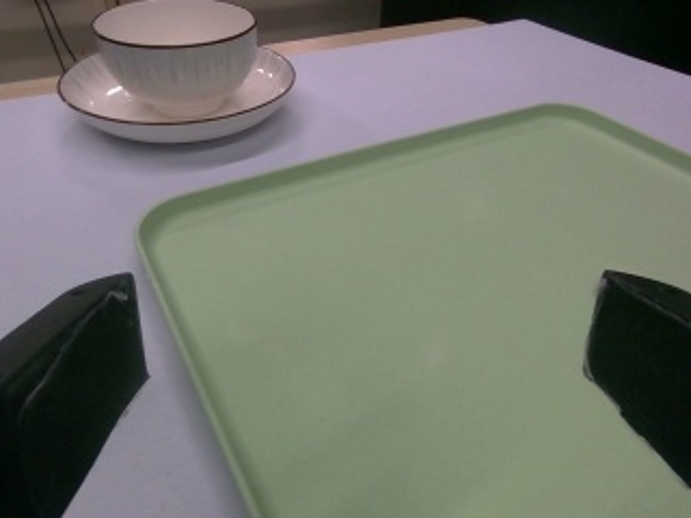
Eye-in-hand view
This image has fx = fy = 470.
am i right that the spot at pixel (1,104) is further from camera than the spot at pixel (625,387)
Write 1 for yes and 0 for no. Answer: 1
Could you estimate how far the spot at pixel (91,143) is from the camera? Reply in plain English. Answer: The estimated depth of the spot at pixel (91,143) from the camera is 327 mm.
Distance of the spot at pixel (312,208) from the lens? Reply in plain English. Answer: From the lens, the spot at pixel (312,208) is about 289 mm away.
quick q: the spot at pixel (22,173) under 700 mm from the cam? Write 1 for yes and 0 for no. Answer: 1
The spot at pixel (1,104) and the spot at pixel (262,197): distance? Reply in plain English. Answer: The actual distance between the spot at pixel (1,104) and the spot at pixel (262,197) is close to 257 mm.
Tell me how far into the scene the spot at pixel (193,121) sits, measured from the camera. Reply in plain English. Answer: The camera sees the spot at pixel (193,121) at a depth of 304 mm.
Estimate the true distance between the spot at pixel (91,143) and the spot at pixel (312,208). Reply in plain English. Answer: The spot at pixel (91,143) and the spot at pixel (312,208) are 175 mm apart.
